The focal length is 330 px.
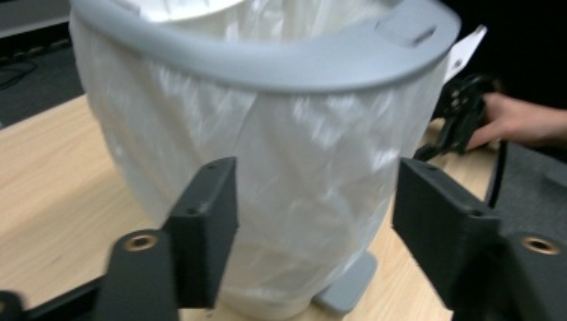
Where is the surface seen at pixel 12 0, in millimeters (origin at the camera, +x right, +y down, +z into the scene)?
(-1659, -982, 2013)

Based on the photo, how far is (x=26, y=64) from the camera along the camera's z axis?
6.512 ft

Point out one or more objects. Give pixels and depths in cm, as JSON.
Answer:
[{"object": "thin liner", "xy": [300, 161], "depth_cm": 14.3}]

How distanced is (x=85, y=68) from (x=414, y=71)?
17.0 centimetres

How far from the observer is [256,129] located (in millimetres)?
138

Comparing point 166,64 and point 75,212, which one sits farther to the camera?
point 75,212

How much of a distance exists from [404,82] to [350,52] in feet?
0.087

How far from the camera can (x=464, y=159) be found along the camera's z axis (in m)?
0.476

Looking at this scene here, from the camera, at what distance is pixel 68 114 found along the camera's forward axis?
1.667 feet

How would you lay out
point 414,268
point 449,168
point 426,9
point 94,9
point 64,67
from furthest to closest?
1. point 64,67
2. point 449,168
3. point 414,268
4. point 426,9
5. point 94,9

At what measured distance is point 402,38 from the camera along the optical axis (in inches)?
6.17

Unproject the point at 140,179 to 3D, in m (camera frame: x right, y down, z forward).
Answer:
(-0.087, 0.012, 0.201)

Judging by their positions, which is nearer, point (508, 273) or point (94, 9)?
point (508, 273)

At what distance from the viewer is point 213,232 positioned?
75mm

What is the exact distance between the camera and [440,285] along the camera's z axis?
0.258ft

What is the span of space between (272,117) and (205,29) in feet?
0.483

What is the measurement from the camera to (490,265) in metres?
0.070

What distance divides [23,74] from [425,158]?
228.9 centimetres
